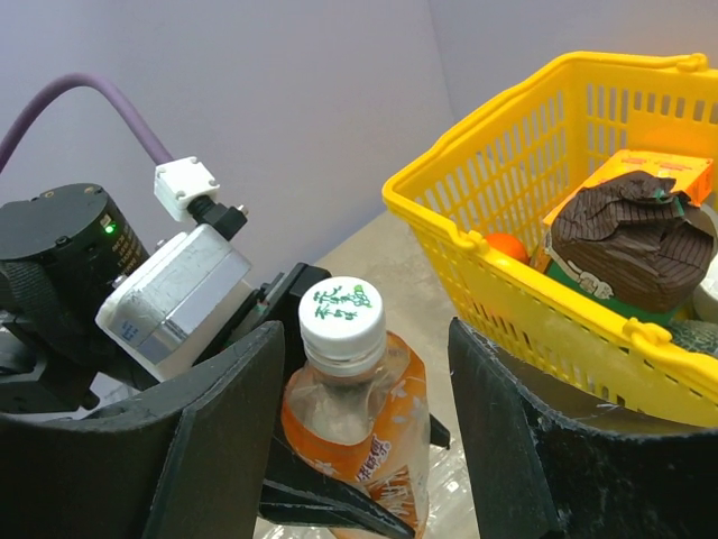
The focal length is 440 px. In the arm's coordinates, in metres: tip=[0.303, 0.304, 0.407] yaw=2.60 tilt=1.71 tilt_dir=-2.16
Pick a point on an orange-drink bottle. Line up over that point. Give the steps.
Orange-drink bottle: at (357, 440)
Where the gripper would land: (363, 329)
Error right in the picture ~ -0.018 m
Error up in the picture ~ -0.015 m
Picture right, in the arm's axes = (cos(yaw), sin(yaw)) = (cos(2.60), sin(2.60)) = (-0.857, 0.516)
Picture up, in the arm's axes = (-sin(yaw), cos(yaw)) = (-0.516, -0.857)
Move = error right * picture right + error up * picture up = -0.018 * (-0.857, 0.516) + (-0.015) * (-0.516, -0.857) = (0.023, 0.004) m
Goal = tip + move = (0.303, 0.304) + (0.023, 0.004) = (0.326, 0.308) m
Length of the move = sqrt(0.023**2 + 0.004**2) = 0.023 m
Lined up already (within 0.02 m)? 0.023 >= 0.02, so no
